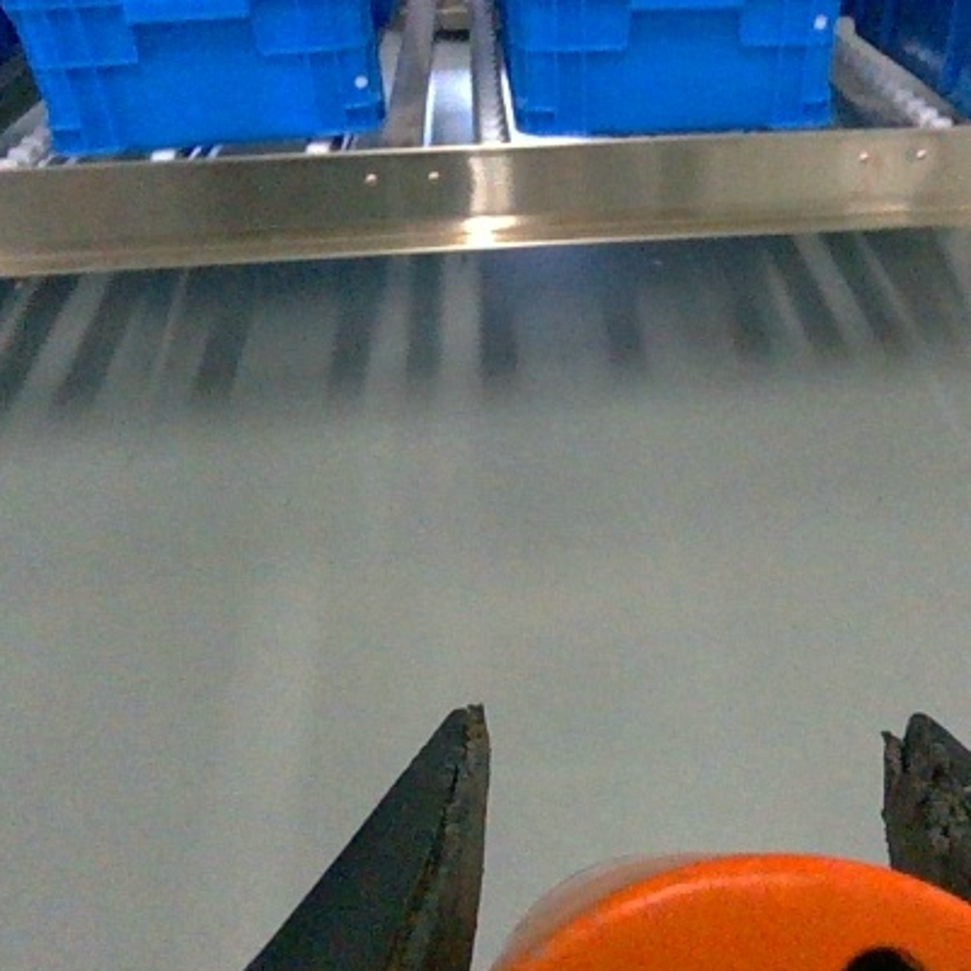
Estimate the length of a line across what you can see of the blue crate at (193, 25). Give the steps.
Physical size ≈ 30.3 cm
Edge pixels: (23, 39), (368, 11)
Apparent size = √((368 - 23)² + (39 - 11)²) = 346 px
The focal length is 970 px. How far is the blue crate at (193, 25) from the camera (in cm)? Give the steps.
Distance from the camera = focal length · physical size / apparent size = 970 · 30.3 / 346 = 84.9 cm
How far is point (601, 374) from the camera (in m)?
1.230
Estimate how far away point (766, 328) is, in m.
1.303
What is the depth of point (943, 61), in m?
1.073
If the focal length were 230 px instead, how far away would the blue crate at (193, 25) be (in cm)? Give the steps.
Distance from the camera = focal length · physical size / apparent size = 230 · 30.3 / 346 = 20.1 cm
